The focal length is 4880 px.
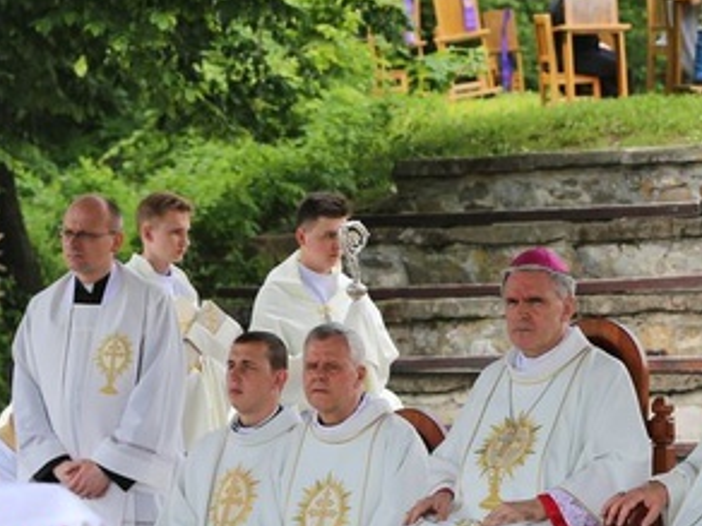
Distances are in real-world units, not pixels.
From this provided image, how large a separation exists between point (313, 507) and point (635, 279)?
9.52 metres

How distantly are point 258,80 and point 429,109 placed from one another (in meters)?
5.78

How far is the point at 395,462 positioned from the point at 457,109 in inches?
806

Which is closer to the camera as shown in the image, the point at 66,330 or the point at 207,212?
the point at 66,330

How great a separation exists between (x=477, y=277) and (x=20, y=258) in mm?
3176

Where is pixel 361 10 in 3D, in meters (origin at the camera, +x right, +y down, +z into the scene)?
(0.06, -1.39, 26.95)

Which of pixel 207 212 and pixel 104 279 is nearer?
pixel 104 279

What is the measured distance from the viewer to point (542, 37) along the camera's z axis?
115 feet

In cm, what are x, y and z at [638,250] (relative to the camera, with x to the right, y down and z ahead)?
(144, -6, 2446)

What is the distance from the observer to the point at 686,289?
22.6 meters

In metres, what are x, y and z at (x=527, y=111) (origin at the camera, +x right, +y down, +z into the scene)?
(1.11, -0.95, 30.68)

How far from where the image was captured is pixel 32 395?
51.7 feet

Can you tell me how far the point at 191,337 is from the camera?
1844 centimetres

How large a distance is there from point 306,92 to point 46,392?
42.1 feet

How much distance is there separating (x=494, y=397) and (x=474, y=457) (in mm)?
203

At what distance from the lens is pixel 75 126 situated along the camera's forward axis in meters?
27.1

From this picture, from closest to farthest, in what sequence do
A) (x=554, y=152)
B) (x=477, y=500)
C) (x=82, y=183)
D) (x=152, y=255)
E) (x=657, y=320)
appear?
(x=477, y=500) < (x=152, y=255) < (x=657, y=320) < (x=554, y=152) < (x=82, y=183)

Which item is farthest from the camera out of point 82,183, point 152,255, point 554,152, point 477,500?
point 82,183

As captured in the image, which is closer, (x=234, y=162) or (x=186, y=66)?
(x=186, y=66)

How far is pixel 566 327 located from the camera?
13.9m

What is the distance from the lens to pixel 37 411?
15.7 meters

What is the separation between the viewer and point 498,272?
2514cm

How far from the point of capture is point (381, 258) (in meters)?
25.6
